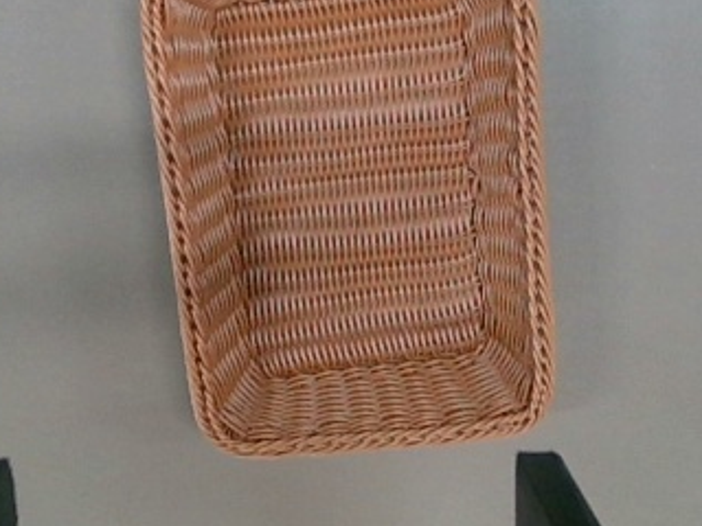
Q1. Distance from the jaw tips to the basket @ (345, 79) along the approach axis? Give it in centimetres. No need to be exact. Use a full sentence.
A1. The remaining forward travel before the fingers are even with the basket @ (345, 79) is 43 centimetres.

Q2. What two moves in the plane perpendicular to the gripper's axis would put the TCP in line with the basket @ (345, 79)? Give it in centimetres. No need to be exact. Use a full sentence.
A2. In the tool frame, pointing the fingers straight at the basket @ (345, 79) calls for a shift of 3 centimetres right and 7 centimetres up.

